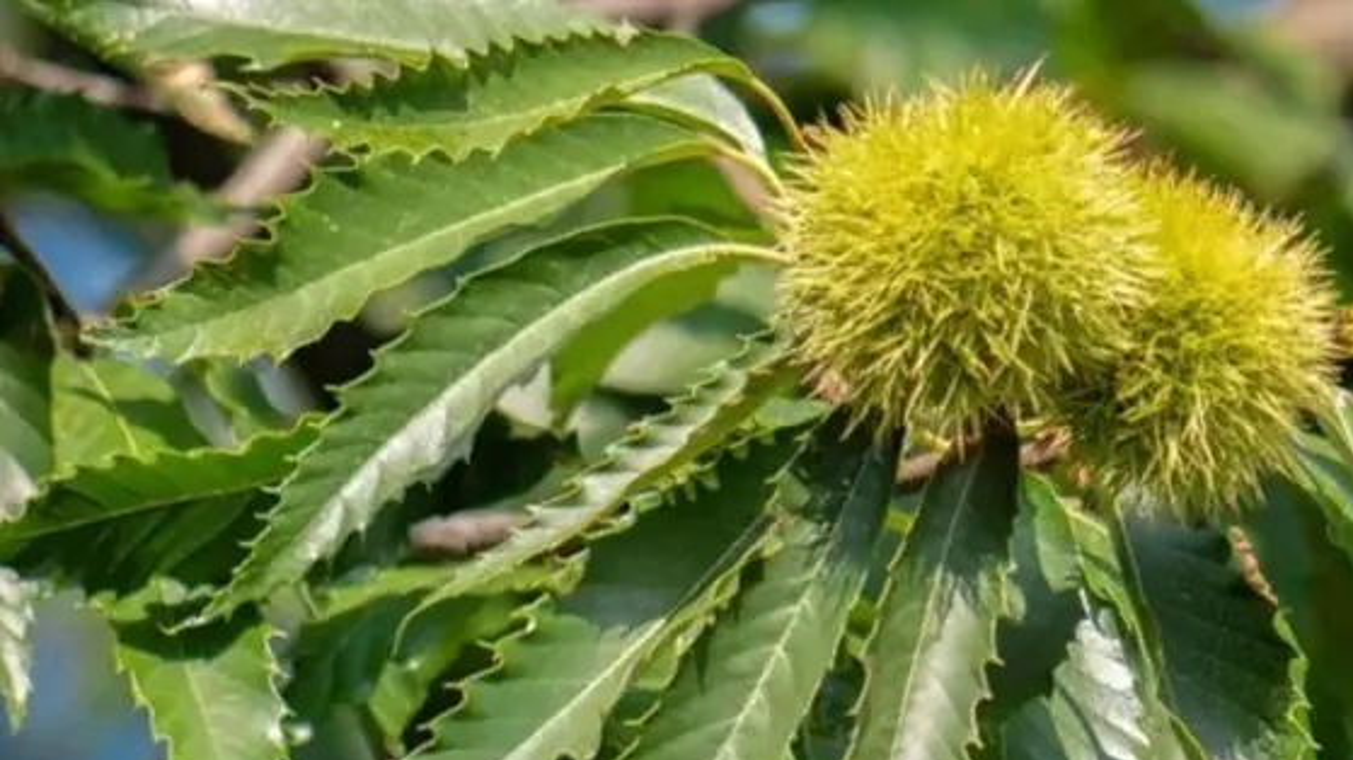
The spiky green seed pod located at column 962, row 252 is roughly 2.6 in across.
